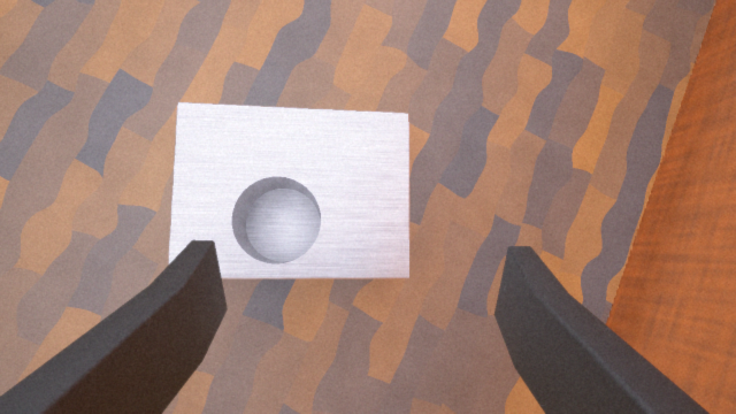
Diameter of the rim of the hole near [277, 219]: 3.6 cm
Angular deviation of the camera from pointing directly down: 9 degrees
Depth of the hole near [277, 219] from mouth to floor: 3.4 cm
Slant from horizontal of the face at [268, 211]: 0 degrees
